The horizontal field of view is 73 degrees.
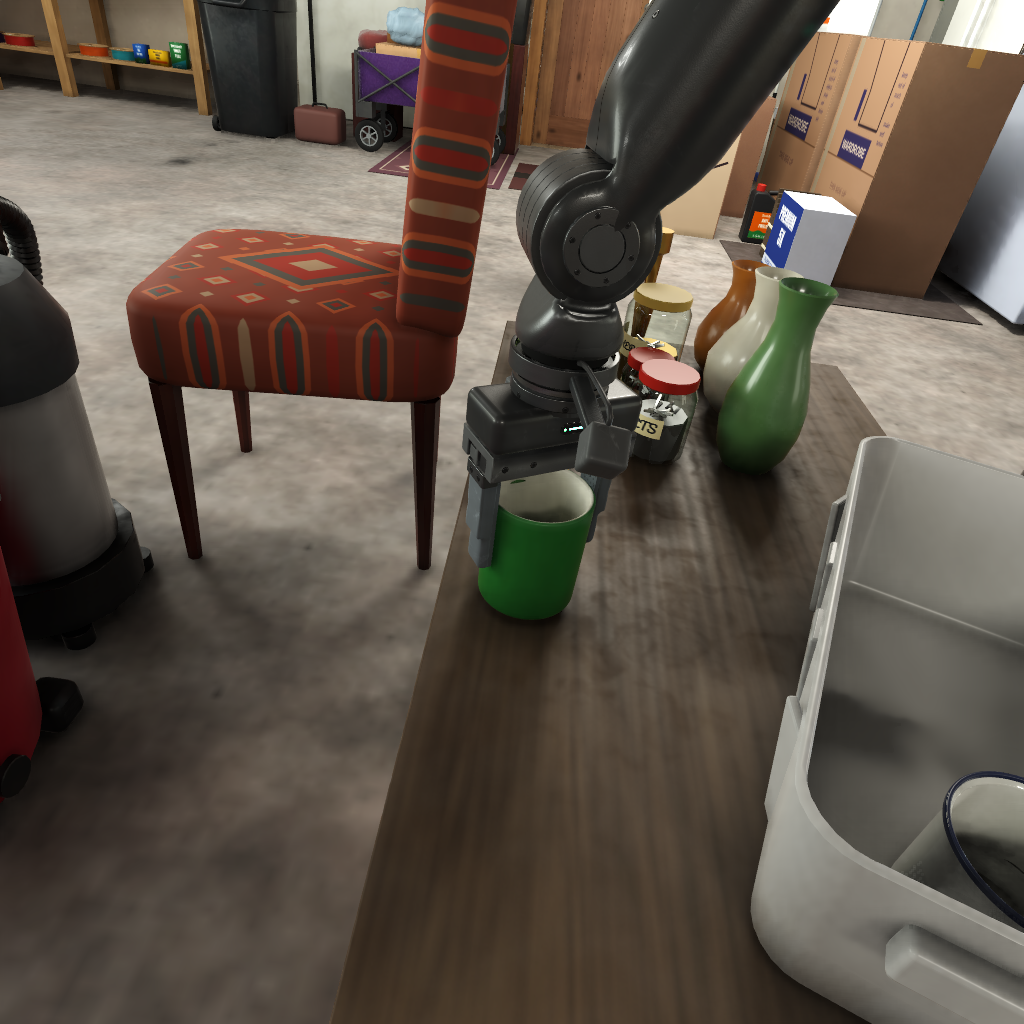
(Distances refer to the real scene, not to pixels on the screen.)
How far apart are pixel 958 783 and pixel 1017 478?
278 mm

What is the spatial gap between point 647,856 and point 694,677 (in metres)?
0.146

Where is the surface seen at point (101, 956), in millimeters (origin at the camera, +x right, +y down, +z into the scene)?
(-448, 485, 750)

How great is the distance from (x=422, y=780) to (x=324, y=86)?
6.060 metres

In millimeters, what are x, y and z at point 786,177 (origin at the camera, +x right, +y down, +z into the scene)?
(1540, -1876, 3855)

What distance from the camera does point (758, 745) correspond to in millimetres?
462

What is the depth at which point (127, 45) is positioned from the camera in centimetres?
526.1

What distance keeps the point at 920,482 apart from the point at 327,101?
5952 mm

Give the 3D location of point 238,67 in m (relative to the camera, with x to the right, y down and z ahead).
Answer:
(-1.687, -2.741, 4.239)

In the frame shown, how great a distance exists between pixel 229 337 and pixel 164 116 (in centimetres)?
488.3

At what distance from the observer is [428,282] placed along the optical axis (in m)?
0.966

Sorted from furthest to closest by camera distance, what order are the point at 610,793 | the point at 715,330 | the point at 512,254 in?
the point at 512,254 → the point at 715,330 → the point at 610,793

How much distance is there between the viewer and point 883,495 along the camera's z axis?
1.848 ft

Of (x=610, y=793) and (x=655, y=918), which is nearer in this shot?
(x=655, y=918)

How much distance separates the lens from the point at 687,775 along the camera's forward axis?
437 mm

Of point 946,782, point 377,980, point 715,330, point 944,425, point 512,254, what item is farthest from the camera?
point 512,254

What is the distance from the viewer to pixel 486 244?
121.91 inches

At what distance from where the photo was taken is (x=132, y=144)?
154.56 inches

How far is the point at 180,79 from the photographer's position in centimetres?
536.4

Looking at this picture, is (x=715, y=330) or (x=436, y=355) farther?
(x=436, y=355)

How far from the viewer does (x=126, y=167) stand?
349.4cm

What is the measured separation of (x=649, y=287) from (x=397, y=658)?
2.260 feet

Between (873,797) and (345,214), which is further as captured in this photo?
(345,214)
